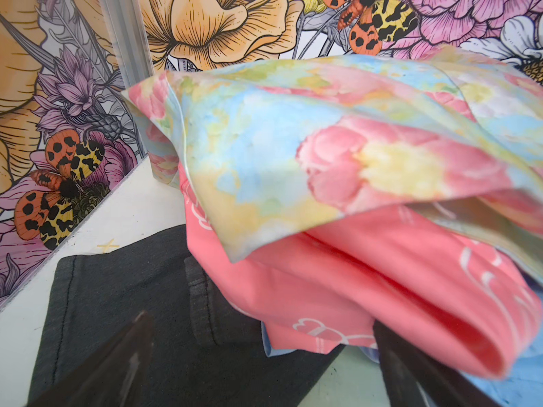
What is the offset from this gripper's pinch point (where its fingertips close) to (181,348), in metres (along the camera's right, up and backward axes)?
(-0.067, -0.058, -0.084)

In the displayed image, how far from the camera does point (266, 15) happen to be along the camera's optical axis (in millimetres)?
341

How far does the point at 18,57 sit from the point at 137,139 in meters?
0.21

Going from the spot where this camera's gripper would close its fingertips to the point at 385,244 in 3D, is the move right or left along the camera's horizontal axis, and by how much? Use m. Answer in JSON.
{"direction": "right", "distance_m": 0.040}

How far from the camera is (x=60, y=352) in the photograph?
174 mm

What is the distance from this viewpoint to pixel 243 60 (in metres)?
0.38

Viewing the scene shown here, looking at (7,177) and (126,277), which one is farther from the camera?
(7,177)

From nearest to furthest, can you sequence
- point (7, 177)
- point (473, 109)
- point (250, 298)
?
point (250, 298) → point (473, 109) → point (7, 177)

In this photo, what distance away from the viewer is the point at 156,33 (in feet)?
1.21

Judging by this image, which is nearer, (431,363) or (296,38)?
(431,363)

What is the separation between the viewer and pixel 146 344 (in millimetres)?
89

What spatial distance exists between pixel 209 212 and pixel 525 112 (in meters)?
0.22

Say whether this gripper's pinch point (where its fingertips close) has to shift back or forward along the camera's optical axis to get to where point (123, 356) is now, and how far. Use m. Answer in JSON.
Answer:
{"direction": "back", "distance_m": 0.021}

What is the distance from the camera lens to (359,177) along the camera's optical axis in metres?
0.06

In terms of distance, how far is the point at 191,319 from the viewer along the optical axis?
0.17 m

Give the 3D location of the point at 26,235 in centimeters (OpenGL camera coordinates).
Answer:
(-29.0, -3.6, -26.2)

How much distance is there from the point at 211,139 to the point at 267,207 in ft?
0.13

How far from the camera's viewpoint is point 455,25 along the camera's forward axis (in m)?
0.33

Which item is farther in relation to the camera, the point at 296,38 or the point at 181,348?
the point at 296,38

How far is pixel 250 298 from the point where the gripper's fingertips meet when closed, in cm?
3.5

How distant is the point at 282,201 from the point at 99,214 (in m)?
0.31

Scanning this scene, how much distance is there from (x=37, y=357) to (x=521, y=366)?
32.4cm

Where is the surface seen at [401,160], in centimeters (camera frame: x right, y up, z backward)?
(3.5, 1.1, -6.2)

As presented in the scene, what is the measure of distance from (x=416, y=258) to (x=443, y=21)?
41.2cm

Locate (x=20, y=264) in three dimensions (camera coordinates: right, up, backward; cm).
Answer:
(-29.4, -6.7, -26.0)

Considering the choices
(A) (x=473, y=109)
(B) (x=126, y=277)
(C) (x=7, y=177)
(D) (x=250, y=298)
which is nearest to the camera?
(D) (x=250, y=298)

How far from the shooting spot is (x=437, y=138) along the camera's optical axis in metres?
0.07
